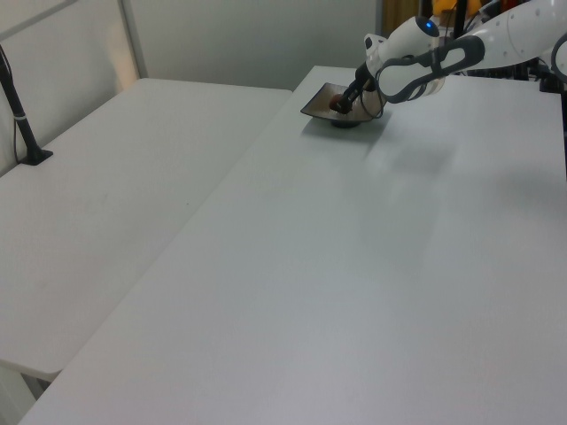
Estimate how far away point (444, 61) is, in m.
1.152
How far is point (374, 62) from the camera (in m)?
1.362
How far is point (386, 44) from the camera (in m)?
1.330
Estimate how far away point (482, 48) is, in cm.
110.8
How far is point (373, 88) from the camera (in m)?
1.432
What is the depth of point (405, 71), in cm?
121.2
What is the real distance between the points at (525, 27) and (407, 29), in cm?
28.9
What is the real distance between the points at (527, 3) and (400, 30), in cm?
29.9
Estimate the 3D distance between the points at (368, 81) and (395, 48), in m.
0.129
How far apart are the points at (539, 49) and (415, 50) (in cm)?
29.7
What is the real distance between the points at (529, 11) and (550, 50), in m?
0.089
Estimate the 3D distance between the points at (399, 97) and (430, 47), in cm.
14.5
